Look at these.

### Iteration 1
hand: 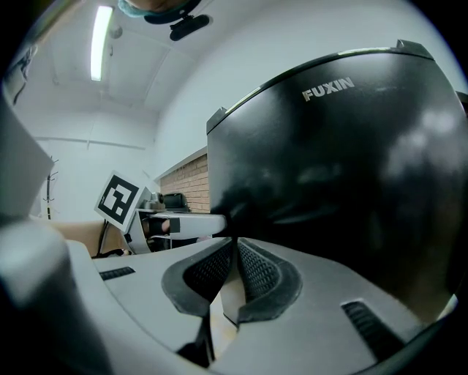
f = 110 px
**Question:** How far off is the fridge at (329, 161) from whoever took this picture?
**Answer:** 7.9 cm

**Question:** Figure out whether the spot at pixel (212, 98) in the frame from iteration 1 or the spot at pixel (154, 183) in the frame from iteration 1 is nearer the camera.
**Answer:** The spot at pixel (212, 98) in the frame from iteration 1


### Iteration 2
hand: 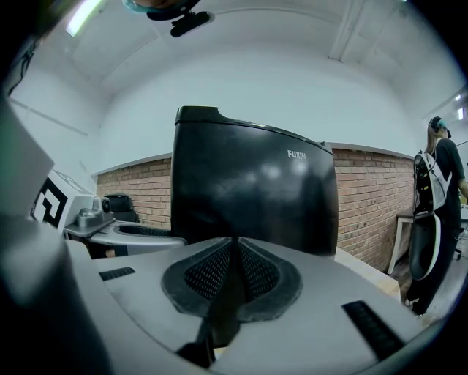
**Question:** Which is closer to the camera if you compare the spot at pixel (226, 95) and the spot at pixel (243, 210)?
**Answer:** The spot at pixel (243, 210)

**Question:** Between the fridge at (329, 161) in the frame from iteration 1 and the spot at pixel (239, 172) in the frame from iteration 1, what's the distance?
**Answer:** 10.6 cm

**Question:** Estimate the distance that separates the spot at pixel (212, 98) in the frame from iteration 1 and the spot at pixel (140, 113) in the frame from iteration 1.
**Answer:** 247.7 cm

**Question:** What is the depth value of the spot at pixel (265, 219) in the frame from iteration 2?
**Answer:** 14.0 cm

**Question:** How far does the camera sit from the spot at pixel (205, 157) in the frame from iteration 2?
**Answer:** 13.3 cm

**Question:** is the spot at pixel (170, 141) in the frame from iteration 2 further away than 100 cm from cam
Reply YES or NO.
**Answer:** NO

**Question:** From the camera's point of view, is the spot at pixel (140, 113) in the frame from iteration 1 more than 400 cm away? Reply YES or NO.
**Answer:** NO

